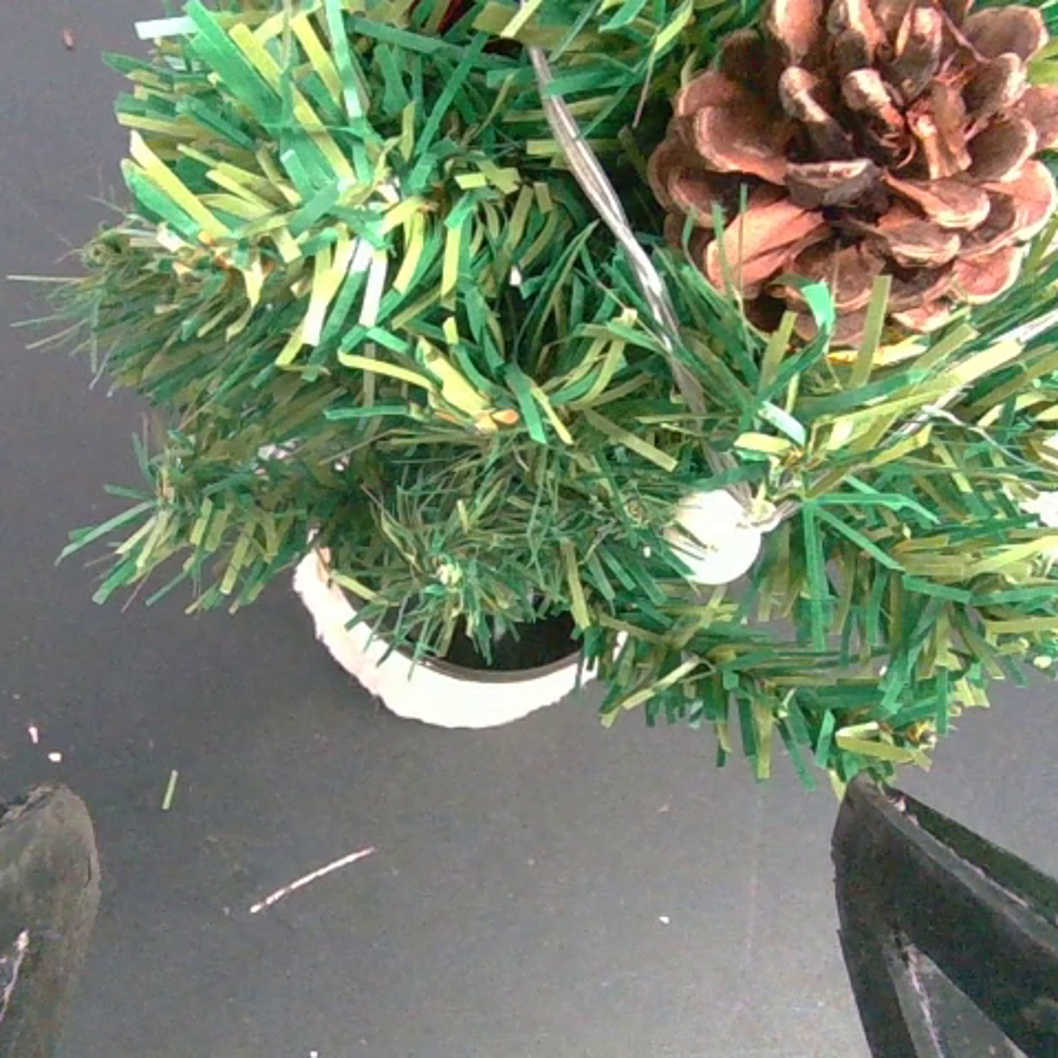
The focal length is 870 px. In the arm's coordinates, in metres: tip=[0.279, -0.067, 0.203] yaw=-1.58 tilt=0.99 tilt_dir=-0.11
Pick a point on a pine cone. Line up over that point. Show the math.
Pine cone: pixel (858, 133)
Where the gripper would land: (377, 971)
Gap right in the picture ~ 0.033 m
Gap up in the picture ~ 0.059 m
Picture right, in the arm's axes = (cos(yaw), sin(yaw)) = (cos(-1.58), sin(-1.58)) = (-0.009, -1.000)
Picture up, in the arm's axes = (-sin(yaw), cos(yaw)) = (1.000, -0.009)
Move = gap right * picture right + gap up * picture up = 0.033 * (-0.009, -1.000) + 0.059 * (1.000, -0.009) = (0.059, -0.034) m
Target = tip + move = (0.279, -0.067) + (0.059, -0.034) = (0.338, -0.101) m
Length of the move = sqrt(0.059**2 + (-0.034)**2) = 0.068 m
Already lined up (within 0.02 m)? 0.068 >= 0.02, so no
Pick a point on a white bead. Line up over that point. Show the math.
White bead: pixel (717, 536)
Where the gripper would land: (377, 971)
Gap right in the picture ~ 0.041 m
Gap up in the picture ~ 0.047 m
Picture right, in the arm's axes = (cos(yaw), sin(yaw)) = (cos(-1.58), sin(-1.58)) = (-0.009, -1.000)
Picture up, in the arm's axes = (-sin(yaw), cos(yaw)) = (1.000, -0.009)
Move = gap right * picture right + gap up * picture up = 0.041 * (-0.009, -1.000) + 0.047 * (1.000, -0.009) = (0.047, -0.041) m
Target = tip + move = (0.279, -0.067) + (0.047, -0.041) = (0.326, -0.108) m
Length of the move = sqrt(0.047**2 + (-0.041)**2) = 0.062 m
Already lined up (within 0.02 m)? 0.062 >= 0.02, so no
